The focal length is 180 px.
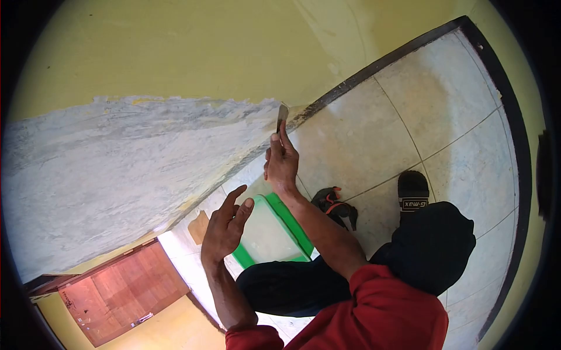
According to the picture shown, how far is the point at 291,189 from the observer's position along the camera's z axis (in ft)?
1.158

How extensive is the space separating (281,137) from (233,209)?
174mm

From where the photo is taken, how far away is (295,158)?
1.180 feet

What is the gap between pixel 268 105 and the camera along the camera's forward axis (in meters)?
0.319

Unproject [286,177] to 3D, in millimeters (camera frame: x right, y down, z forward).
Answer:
(19, 3, 349)

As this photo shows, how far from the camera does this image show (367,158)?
48.8 cm

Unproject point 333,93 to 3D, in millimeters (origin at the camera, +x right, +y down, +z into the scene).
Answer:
(155, -226, 438)

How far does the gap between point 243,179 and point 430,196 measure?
0.719m

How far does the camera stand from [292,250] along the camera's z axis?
666 mm

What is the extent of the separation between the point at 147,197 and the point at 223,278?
29.1 cm

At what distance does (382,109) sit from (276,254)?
2.196 ft

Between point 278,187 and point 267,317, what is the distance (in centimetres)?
124.4

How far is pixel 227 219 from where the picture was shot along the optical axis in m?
0.278

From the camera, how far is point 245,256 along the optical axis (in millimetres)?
766

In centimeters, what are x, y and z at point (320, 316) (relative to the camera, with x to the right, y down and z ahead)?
(7.8, 25.3, 24.1)

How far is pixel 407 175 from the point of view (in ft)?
1.343

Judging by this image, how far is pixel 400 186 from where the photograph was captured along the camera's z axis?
0.434 metres
